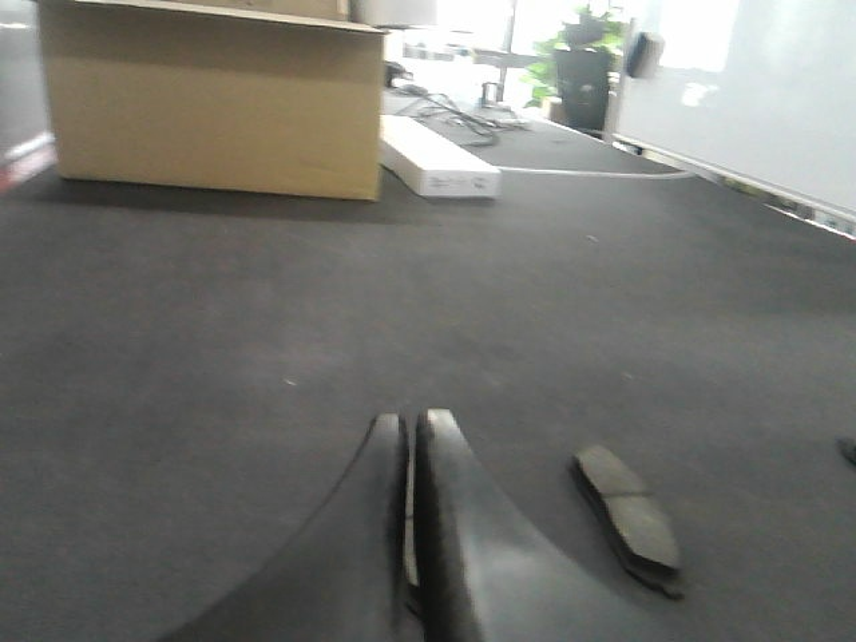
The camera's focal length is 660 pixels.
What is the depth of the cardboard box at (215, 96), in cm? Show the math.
Real size: about 44.6 cm
Edge pixels: (46, 84), (379, 108)
Apparent size = sqrt((379 - 46)^2 + (108 - 84)^2) = 334 px
Distance = focal length * real size / apparent size = 660 * 44.6 / 334 = 88.1 cm
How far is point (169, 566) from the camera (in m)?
0.33
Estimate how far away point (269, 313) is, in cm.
60.7
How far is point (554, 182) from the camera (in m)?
1.30
